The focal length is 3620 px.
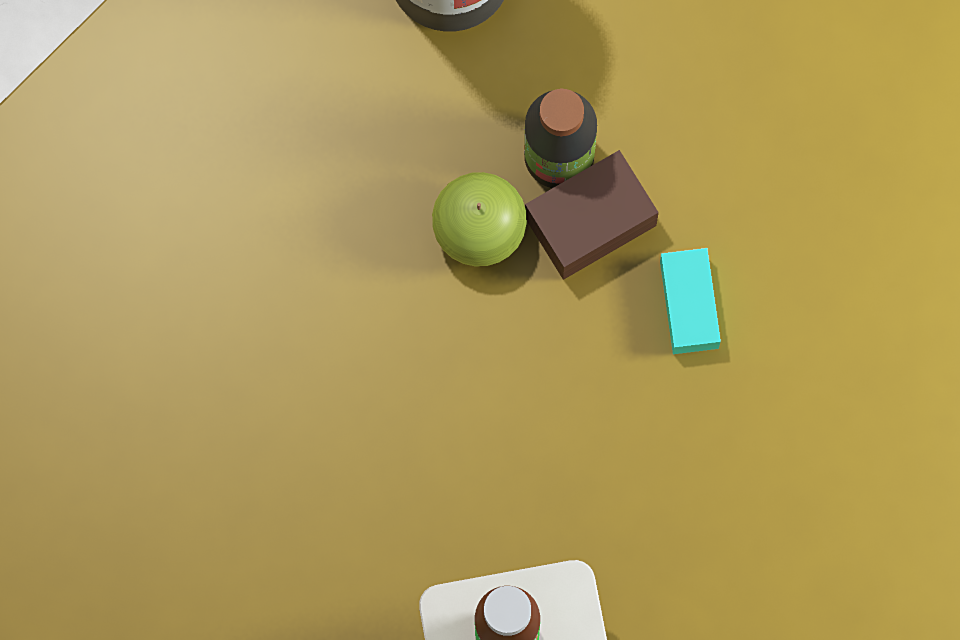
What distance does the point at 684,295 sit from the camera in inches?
99.41

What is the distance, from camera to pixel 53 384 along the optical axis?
2.536 metres

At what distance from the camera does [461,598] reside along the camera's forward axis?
7.955 feet

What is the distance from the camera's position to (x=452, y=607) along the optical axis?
2.423 metres

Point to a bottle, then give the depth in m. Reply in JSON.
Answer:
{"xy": [559, 136], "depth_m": 2.473}

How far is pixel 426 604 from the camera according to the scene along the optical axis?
2424mm

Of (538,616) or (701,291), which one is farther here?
(701,291)

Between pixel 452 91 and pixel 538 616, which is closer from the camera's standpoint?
pixel 538 616

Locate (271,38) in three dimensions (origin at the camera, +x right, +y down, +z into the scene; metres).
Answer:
(-0.149, -0.201, 2.593)

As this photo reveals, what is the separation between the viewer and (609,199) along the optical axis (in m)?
2.526

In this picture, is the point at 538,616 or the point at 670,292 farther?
the point at 670,292

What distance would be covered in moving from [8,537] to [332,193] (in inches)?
13.07

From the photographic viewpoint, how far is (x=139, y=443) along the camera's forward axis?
2526 mm

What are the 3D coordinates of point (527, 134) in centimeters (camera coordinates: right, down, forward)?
(3.3, -12.8, 249.3)

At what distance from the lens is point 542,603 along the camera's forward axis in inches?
95.42

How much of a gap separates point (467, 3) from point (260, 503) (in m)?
0.378

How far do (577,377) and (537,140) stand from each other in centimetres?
17.3

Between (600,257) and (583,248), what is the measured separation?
0.037m
